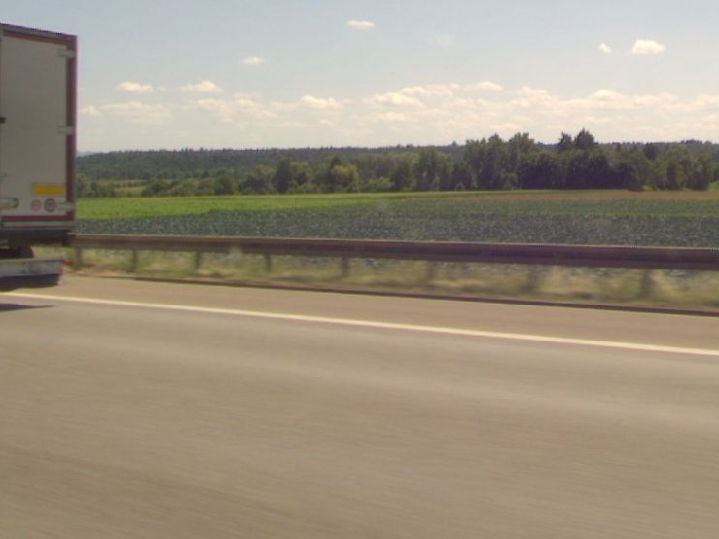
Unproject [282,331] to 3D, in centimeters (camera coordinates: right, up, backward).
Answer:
(-89, -71, -1219)

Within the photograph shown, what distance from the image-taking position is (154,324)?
13.1 metres

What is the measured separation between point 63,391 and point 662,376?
5083mm

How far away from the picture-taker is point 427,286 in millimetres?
15778

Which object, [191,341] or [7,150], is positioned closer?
[191,341]

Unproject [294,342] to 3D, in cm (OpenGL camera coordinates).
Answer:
(-67, -78, -1103)

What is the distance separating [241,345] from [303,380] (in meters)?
2.37

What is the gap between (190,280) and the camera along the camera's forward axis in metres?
19.2

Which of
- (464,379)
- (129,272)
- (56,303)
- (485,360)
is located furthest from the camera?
(129,272)

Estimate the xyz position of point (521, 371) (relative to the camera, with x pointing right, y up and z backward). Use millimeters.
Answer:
(1511, -913, -8818)

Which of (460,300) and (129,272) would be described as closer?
(460,300)

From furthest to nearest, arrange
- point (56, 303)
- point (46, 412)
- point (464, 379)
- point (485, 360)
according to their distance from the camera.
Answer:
point (56, 303)
point (485, 360)
point (464, 379)
point (46, 412)

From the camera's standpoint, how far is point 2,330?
1286 centimetres

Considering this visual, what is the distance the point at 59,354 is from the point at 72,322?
299 centimetres

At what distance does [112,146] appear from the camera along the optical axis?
1483cm

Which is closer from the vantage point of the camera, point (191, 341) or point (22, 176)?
point (191, 341)

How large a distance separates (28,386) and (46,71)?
6434mm

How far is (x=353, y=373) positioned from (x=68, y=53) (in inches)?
300

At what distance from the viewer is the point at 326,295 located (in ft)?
54.5

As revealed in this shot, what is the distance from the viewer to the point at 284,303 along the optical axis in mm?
15502

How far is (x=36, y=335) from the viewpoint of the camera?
12303mm

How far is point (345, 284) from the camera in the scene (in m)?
16.7

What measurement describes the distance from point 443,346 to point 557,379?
2.39 meters
